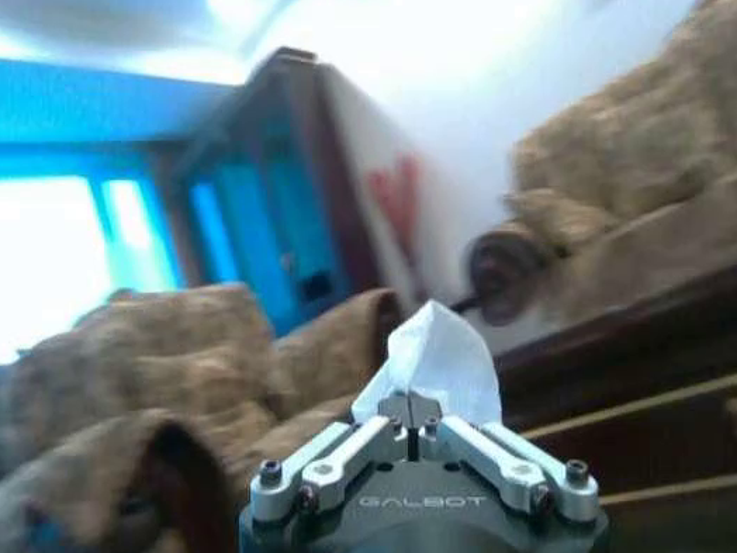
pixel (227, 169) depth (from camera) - 3.56 m
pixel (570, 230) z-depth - 1.74 m
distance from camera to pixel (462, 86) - 2.75 m
